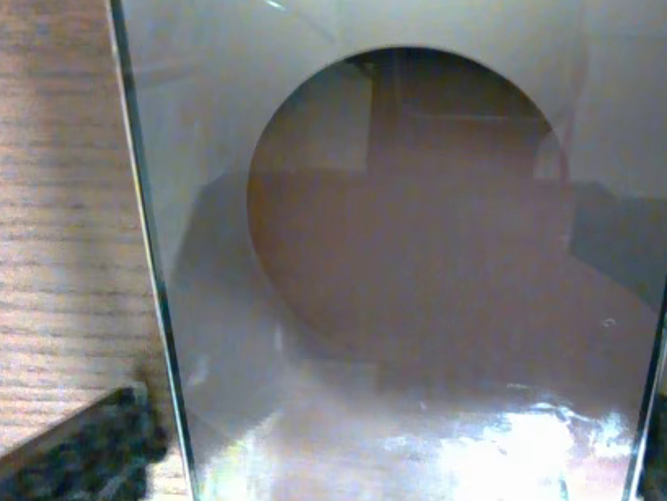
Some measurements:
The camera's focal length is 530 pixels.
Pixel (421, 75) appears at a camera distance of 69 mm.
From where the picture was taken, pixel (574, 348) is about 80 mm away.
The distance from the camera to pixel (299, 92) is 73 mm.
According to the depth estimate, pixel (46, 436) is 82 mm from the camera.
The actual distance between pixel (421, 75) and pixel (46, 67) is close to 57 mm.
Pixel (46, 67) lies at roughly 85 mm from the camera.
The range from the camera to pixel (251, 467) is 97 mm.
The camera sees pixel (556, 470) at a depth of 88 mm.
